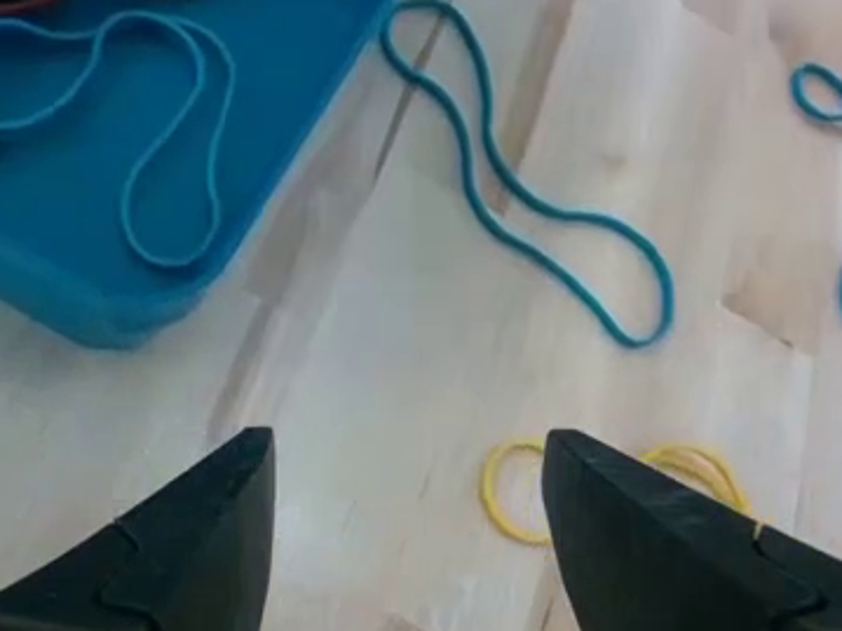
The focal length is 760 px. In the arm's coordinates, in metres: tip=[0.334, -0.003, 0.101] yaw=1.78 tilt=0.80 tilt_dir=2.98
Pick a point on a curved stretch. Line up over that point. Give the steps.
Curved stretch: pixel (549, 212)
Spot straight below the gripper: (250, 538)
Gap right in the picture ≈ 0.095 m
Gap up in the picture ≈ 0.110 m
Picture right, in the arm's axes = (cos(yaw), sin(yaw)) = (cos(1.78), sin(1.78)) = (-0.208, 0.978)
Picture up, in the arm's axes = (-sin(yaw), cos(yaw)) = (-0.978, -0.208)
Move = gap right · picture right + gap up · picture up = 0.095 · (-0.208, 0.978) + 0.110 · (-0.978, -0.208) = (-0.127, 0.070) m
Goal = tip + move = (0.334, -0.003) + (-0.127, 0.070) = (0.207, 0.067) m
Length of the move = √((-0.127)² + 0.070²) = 0.145 m
Lined up already (within 0.02 m)? 0.145 ≥ 0.02, so no
